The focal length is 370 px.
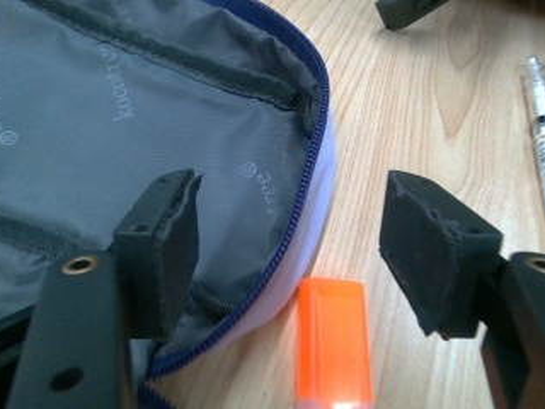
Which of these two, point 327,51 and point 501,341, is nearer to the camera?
point 501,341

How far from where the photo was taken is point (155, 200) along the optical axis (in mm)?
85

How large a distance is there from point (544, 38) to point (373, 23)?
0.409 ft

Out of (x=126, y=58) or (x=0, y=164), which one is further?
(x=126, y=58)

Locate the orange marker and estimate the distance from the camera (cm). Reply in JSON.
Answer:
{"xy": [332, 341], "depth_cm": 12.3}

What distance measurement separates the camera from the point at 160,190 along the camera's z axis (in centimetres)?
9.0

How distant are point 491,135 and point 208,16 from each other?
15.8 cm

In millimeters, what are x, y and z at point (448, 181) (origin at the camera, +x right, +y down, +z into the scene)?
(86, -11, 180)

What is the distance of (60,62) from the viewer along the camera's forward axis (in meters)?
0.157

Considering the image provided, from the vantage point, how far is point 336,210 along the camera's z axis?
0.530 feet

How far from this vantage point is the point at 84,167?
5.55 inches

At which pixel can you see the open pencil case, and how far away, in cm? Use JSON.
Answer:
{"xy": [118, 111], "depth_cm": 15.4}

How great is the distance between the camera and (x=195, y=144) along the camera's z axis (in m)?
0.153

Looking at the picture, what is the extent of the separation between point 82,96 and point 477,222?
0.153 meters

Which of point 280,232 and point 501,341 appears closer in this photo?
point 501,341

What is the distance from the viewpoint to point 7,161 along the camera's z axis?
0.448 ft

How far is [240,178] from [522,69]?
0.203 m

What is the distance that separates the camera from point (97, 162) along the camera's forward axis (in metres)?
0.143

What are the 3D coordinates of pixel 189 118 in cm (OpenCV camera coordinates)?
(-3.5, -3.7, 15.7)
